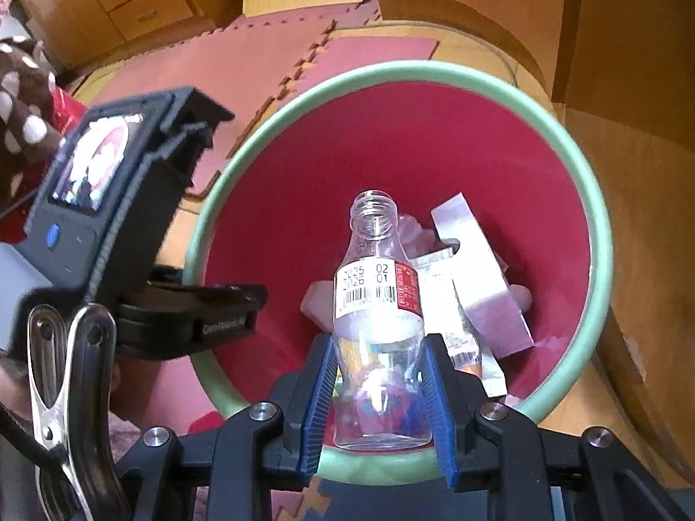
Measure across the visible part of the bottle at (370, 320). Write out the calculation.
Real size ≈ 3.1 cm
Edge pixels: (332, 322), (423, 319)
Apparent size = √((423 - 332)² + (322 - 319)²) = 91 px
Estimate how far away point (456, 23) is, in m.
0.640
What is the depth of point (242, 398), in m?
0.157
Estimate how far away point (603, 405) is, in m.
0.317
